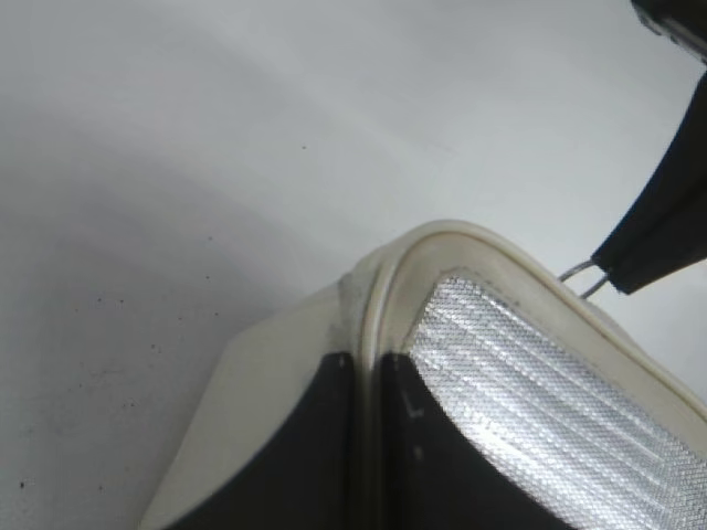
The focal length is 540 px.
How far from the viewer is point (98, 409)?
0.746 ft

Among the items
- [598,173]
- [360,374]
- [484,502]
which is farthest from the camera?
[598,173]

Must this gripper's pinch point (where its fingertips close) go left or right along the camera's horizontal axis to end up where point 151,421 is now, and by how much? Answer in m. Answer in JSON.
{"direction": "left", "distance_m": 0.089}

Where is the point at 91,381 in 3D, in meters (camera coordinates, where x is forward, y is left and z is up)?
(0.230, 0.110, -0.056)

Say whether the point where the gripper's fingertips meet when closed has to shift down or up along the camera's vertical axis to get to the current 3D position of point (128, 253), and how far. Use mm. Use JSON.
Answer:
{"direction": "up", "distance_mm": 32}

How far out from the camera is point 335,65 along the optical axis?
13.32 inches

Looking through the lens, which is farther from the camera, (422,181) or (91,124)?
(422,181)

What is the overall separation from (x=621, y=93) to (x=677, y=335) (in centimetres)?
19.4

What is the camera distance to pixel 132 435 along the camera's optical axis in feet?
0.750

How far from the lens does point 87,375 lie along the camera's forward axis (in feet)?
0.755

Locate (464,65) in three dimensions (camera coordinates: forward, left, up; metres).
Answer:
(0.382, -0.078, 0.127)

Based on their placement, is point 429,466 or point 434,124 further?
point 434,124

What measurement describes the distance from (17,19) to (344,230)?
0.637ft

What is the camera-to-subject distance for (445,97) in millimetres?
364

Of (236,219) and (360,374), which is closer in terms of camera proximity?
(360,374)

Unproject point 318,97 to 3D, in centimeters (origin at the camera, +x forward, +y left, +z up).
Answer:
(32.5, 2.1, 8.9)

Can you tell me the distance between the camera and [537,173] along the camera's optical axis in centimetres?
37.1

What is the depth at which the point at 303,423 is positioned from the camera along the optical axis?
0.087m

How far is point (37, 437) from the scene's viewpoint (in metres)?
0.216

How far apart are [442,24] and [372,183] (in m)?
0.148

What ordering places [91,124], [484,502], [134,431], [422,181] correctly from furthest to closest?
1. [422,181]
2. [91,124]
3. [134,431]
4. [484,502]

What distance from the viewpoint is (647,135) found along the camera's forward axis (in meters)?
0.430

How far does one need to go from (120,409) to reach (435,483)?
196 mm

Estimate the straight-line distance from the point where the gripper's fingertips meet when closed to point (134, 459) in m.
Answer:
0.150

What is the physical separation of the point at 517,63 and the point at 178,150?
10.17 inches

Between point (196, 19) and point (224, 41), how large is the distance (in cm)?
1.9

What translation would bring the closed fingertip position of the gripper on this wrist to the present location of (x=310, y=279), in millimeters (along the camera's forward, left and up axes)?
(164, 25, 18)
